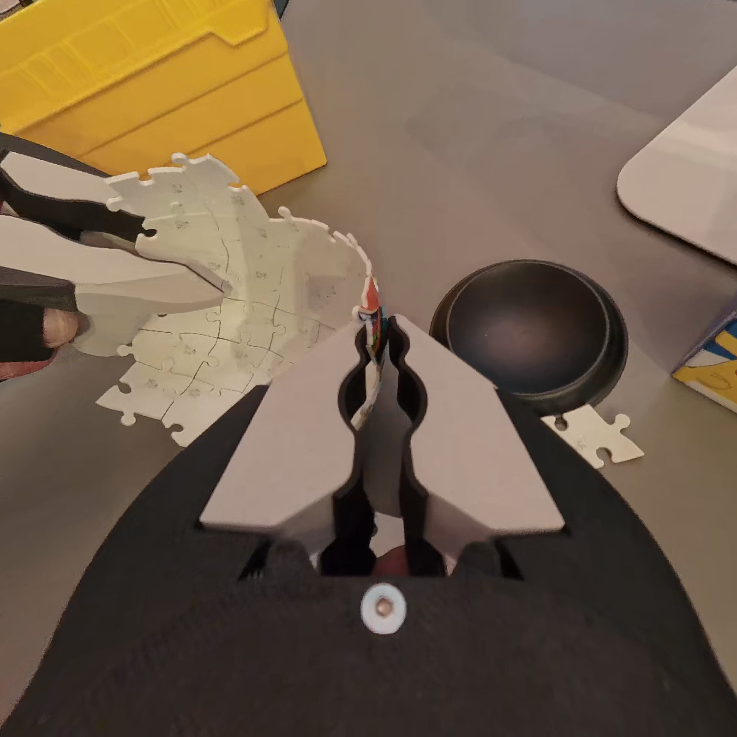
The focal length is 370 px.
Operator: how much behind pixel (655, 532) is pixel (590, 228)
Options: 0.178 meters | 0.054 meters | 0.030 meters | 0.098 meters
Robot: 0.054 meters
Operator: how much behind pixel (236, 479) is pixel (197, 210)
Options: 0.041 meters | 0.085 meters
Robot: 0.085 meters
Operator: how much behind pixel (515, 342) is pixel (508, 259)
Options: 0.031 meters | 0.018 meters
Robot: 0.031 meters
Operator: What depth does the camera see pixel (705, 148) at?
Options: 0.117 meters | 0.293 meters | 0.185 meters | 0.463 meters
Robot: 0.185 meters
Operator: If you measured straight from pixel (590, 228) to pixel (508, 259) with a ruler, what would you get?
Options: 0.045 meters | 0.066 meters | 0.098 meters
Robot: 0.045 meters
